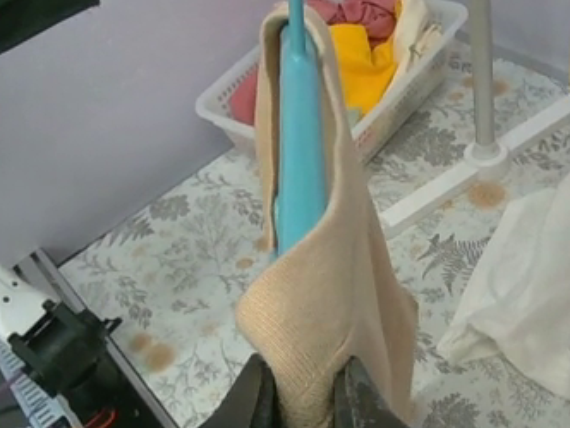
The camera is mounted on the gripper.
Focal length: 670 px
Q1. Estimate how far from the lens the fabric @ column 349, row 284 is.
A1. Along the camera's viewing axis, the fabric @ column 349, row 284 is 148 mm out.

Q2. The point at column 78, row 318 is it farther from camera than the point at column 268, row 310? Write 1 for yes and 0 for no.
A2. 1

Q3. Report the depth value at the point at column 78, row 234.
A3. The distance between the camera and the point at column 78, row 234 comes out to 1036 mm.

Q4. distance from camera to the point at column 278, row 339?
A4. Relative to the camera, the point at column 278, row 339 sits at a depth of 132 mm.

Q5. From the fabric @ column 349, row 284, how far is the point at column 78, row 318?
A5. The fabric @ column 349, row 284 and the point at column 78, row 318 sit about 588 mm from each other.

